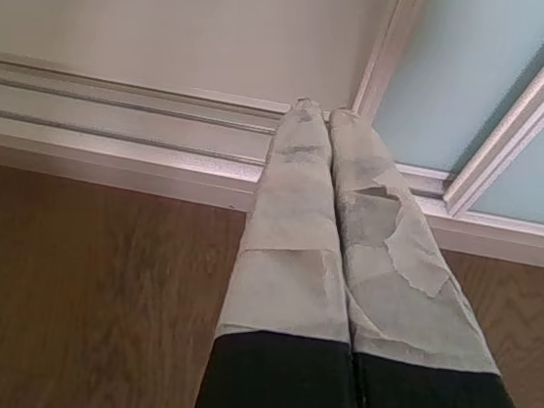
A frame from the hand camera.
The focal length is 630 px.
Q: What distance separates the surface at (117, 134) from the camera?
A: 25.9in
Q: what depth is the surface at (522, 380) at
A: 26.5in
Q: does the camera sit more than 40in from the surface at (6, 156)
A: No
Q: From the surface at (104, 167), how far is the surface at (522, 380)?
A: 19.4in
Q: Compute the depth of the surface at (85, 138) in camera coordinates.
A: 25.8in
Q: Find out if the surface at (531, 286) is farther than 10in from the camera
A: Yes
Q: I want to know how far the surface at (104, 167) is from the camera.
A: 26.1in
Q: If I'm looking through this camera, how far away is the surface at (202, 42)?
A: 27.7in
